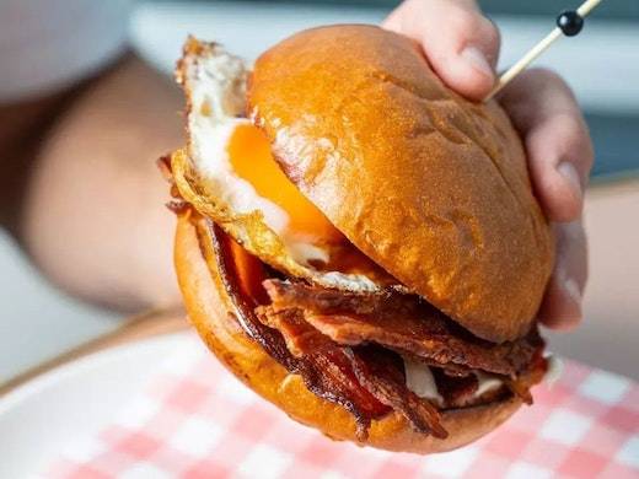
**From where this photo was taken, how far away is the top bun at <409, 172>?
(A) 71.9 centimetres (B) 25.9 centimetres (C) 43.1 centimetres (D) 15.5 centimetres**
C

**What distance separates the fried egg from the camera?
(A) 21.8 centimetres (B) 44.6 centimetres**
B

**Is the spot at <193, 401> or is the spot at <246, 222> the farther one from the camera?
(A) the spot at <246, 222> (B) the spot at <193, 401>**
B

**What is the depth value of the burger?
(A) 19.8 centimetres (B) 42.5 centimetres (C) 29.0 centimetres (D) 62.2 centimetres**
B

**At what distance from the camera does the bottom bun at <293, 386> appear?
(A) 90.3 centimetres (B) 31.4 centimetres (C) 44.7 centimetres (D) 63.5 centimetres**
C

